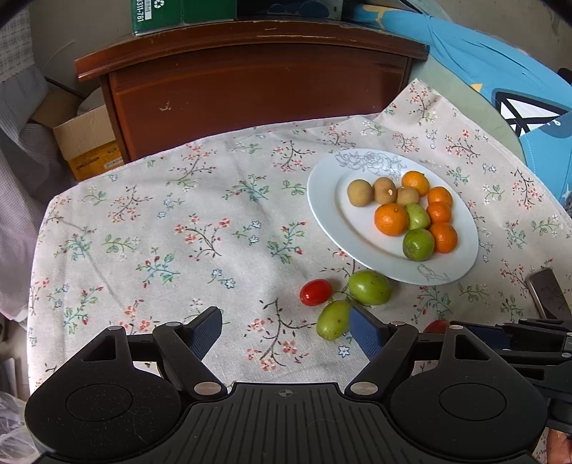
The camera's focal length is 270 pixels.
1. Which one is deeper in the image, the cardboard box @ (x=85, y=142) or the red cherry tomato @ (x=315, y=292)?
The cardboard box
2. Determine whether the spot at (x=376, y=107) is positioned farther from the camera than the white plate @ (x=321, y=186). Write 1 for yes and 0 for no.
1
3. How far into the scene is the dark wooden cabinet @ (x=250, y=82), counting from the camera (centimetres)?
28.5 cm
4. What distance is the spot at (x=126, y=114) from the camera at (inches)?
9.8 in
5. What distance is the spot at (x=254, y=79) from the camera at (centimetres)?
28.4 cm
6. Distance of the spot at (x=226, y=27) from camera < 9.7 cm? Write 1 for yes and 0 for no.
0
